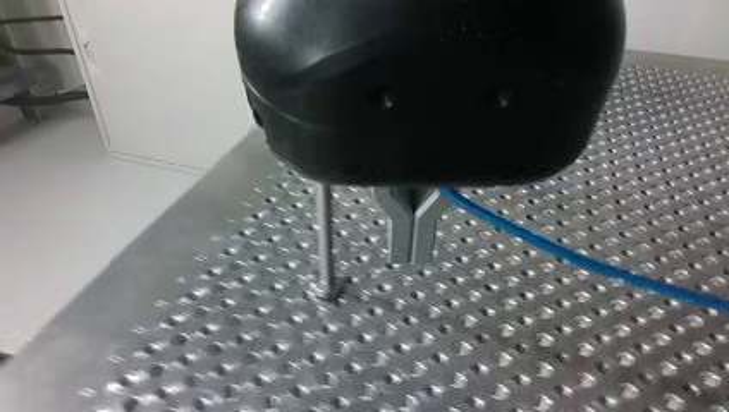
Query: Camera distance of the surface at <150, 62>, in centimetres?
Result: approx. 145.0 centimetres
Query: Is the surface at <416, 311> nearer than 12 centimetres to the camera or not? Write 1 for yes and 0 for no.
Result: 0
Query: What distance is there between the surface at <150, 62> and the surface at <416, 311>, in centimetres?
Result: approx. 140.5 centimetres
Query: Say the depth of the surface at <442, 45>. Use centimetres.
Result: approx. 7.5 centimetres
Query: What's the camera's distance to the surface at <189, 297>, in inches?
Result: approx. 11.6 inches
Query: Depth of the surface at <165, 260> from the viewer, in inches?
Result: approx. 12.6 inches
